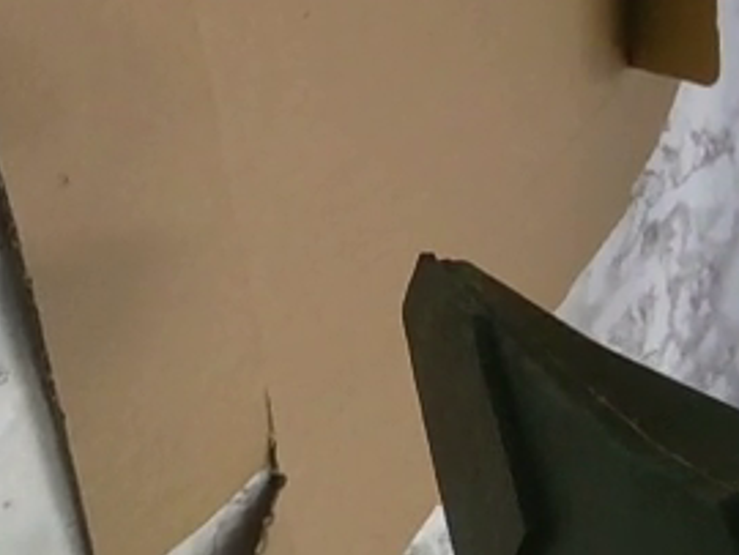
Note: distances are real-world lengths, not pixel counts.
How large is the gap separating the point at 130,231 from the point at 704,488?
5.26 inches

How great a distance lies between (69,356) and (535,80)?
210mm

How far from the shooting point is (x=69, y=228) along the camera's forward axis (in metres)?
0.177

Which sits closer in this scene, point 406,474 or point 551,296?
point 406,474

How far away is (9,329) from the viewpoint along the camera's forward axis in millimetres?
177

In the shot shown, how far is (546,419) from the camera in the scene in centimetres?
10.2

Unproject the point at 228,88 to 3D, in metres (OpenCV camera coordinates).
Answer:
(-0.028, -0.037, 0.210)

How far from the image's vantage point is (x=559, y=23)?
35.8 centimetres

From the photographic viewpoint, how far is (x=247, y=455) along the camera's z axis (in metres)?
0.244

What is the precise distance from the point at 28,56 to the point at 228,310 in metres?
0.080

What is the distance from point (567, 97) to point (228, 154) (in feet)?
0.640

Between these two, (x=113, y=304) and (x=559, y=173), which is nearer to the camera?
(x=113, y=304)

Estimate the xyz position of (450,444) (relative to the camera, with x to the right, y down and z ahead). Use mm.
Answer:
(9, 20, 136)

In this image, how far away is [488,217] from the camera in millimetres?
339

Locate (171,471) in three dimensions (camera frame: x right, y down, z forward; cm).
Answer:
(-4.0, 3.9, 22.0)

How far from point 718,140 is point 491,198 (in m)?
0.307

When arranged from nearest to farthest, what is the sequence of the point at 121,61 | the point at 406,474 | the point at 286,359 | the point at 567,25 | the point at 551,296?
the point at 121,61, the point at 286,359, the point at 406,474, the point at 567,25, the point at 551,296

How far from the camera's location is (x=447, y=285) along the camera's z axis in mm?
135

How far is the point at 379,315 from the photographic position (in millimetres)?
285

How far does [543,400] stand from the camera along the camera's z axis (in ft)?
0.337

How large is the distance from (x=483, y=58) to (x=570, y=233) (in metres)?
0.116

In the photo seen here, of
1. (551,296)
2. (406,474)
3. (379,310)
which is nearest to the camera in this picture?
(379,310)

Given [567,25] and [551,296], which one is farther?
[551,296]
